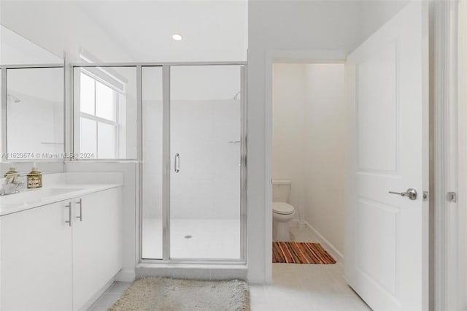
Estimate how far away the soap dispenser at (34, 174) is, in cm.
179.2
